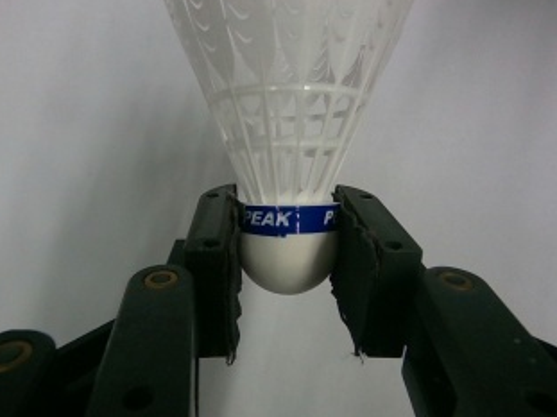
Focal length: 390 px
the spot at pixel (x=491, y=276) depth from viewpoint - 18.1 cm
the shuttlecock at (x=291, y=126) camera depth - 7.0 cm
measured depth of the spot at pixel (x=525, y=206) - 18.6 cm
